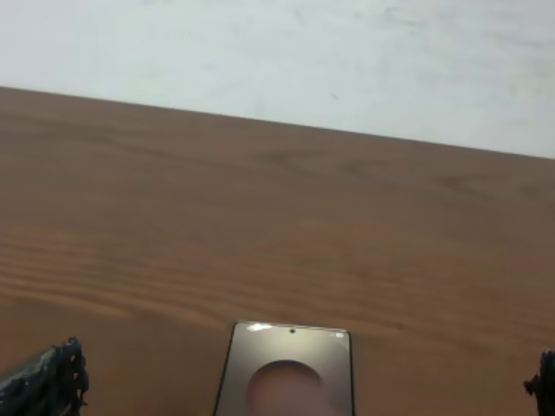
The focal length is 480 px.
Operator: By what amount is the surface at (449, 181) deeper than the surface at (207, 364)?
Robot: 230 millimetres
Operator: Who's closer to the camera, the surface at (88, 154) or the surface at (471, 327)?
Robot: The surface at (471, 327)
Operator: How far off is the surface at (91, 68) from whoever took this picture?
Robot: 610 millimetres
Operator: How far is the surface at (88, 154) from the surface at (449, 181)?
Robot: 386 millimetres
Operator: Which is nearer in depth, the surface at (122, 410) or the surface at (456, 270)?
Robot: The surface at (122, 410)
